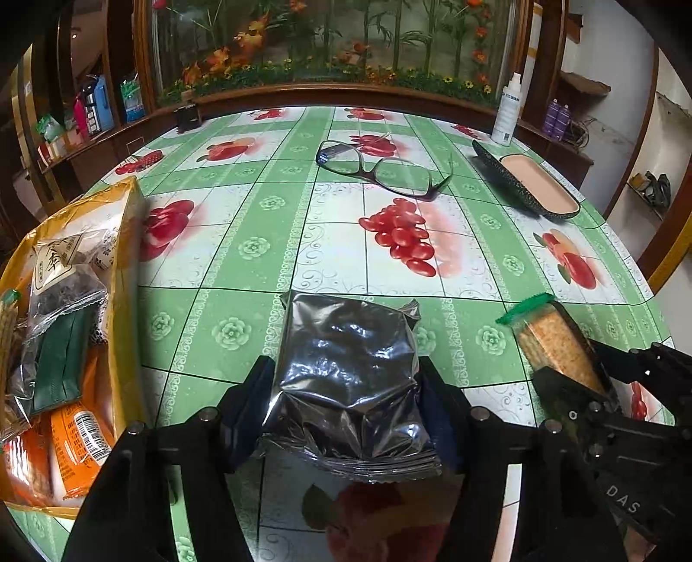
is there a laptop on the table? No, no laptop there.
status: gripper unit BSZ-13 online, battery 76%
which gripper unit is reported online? The gripper unit online is BSZ-13.
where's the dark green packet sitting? It's in the yellow-edged container on the left, with the other packets.
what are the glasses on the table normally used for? They're worn over the eyes, usually to help someone see more clearly.
Camera distance of the yellow bag at <126, 241>? (Unit: centimeters) Roughly 13.8cm.
Now find how far the foil snack pouch at <348, 381> is from the yellow bag at <126, 241>. (Unit: centimeters) Roughly 17.5cm.
please estimate depth for the foil snack pouch at <348, 381>
(Unit: centimeters) Roughly 9.8cm.
